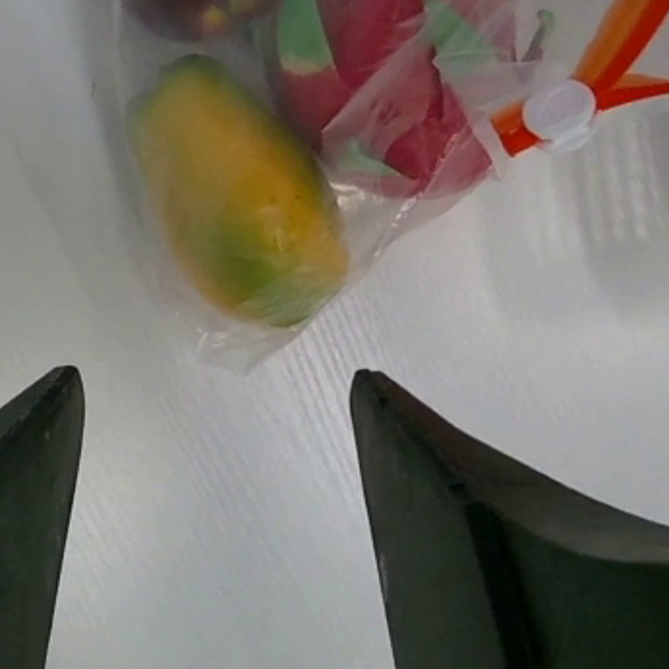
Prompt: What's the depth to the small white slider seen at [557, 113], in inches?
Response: 7.0 inches

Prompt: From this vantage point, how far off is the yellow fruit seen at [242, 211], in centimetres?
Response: 26.4 centimetres

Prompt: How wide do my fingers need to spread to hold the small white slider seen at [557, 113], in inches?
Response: 0.6 inches

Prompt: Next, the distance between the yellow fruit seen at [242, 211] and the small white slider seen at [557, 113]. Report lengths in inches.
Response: 4.5 inches

